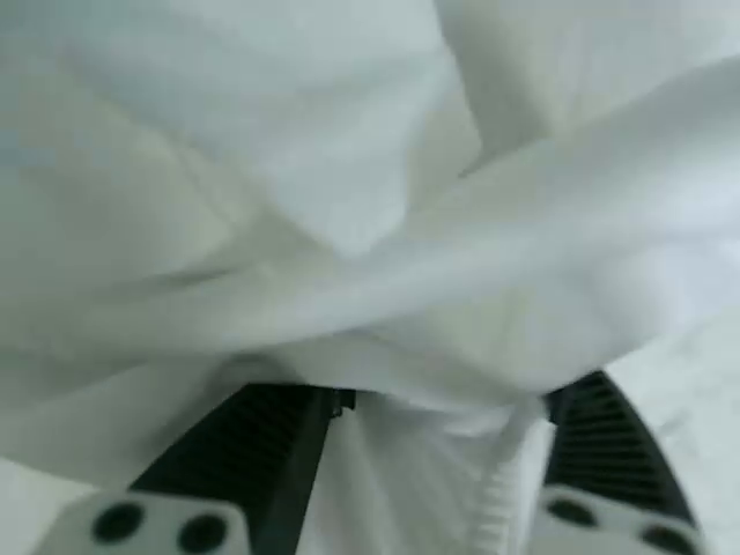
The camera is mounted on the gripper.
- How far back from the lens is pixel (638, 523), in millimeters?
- 85 millimeters
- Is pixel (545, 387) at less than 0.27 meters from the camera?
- yes
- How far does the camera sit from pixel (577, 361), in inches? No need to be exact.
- 5 inches
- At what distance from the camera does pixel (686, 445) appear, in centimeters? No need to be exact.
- 13 centimeters
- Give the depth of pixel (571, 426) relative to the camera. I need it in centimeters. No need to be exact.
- 11 centimeters
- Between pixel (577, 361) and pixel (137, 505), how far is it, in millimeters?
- 106 millimeters
